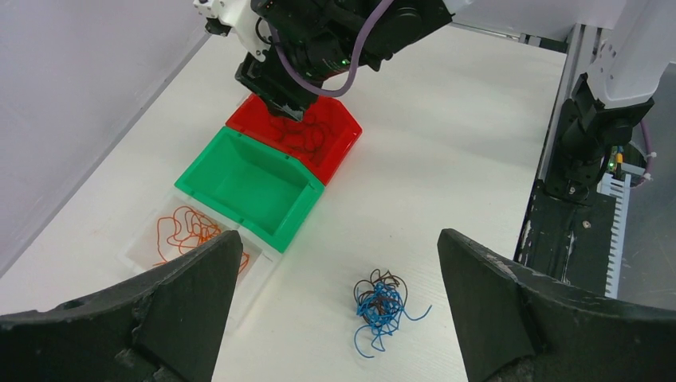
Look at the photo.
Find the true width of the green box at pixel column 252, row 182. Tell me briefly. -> Somewhere near 11.9 cm.
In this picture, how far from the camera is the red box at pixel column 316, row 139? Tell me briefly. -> Roughly 60.1 cm from the viewpoint.
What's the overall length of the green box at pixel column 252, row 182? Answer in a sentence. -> It's about 18.4 cm long.
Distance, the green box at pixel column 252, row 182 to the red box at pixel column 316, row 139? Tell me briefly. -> About 13.1 cm.
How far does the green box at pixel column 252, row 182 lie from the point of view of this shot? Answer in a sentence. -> It's about 57.5 cm away.
